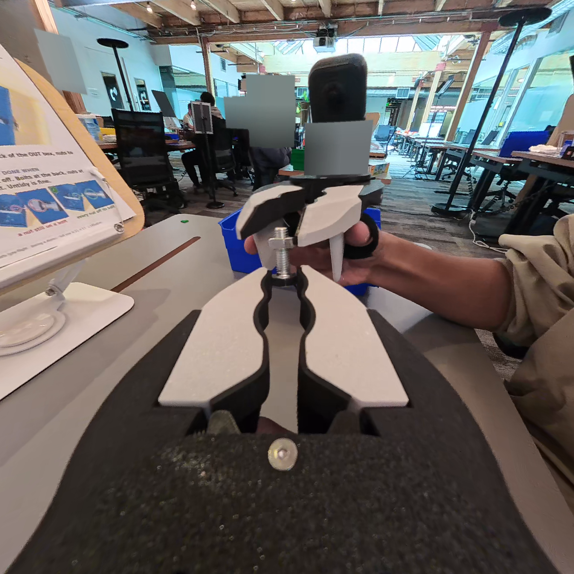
Input: How far does the spot at 178,542 lie from the point of view of this shot?
Output: 0.04 metres
Input: How far away does the spot at 493,210 sit from the point where this was shot?
Output: 3.38 metres
Input: what depth is the spot at 194,125 at
Output: 2.81 metres
Input: Which lies at the greater depth: the spot at 550,40 or the spot at 344,382?
Output: the spot at 550,40
